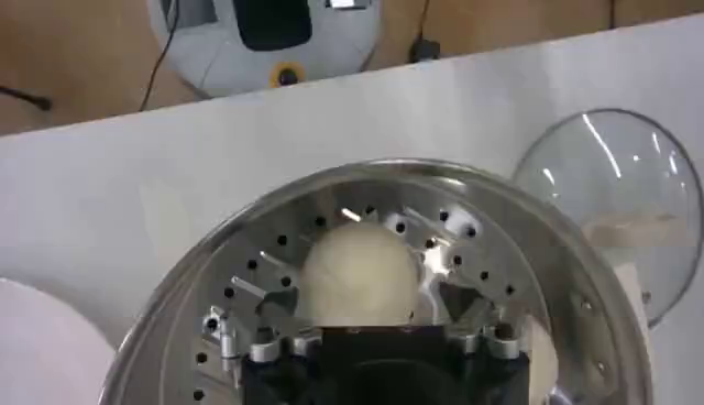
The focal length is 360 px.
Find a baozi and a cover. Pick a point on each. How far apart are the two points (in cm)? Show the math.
Baozi: at (358, 270), depth ≈ 20.5 cm
Cover: at (616, 197), depth ≈ 46.1 cm
Difference across the image ≈ 34.2 cm
Depth difference = 46.1 - 20.5 = 25.6 cm
Straight-line distance = √(difference across the image² + depth difference²) = √(34.2² + 25.6²) = 42.7 cm
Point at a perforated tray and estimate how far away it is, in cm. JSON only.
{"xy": [248, 275], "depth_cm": 23.4}
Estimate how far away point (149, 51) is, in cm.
101.6
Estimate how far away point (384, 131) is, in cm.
40.7
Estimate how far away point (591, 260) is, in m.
0.200
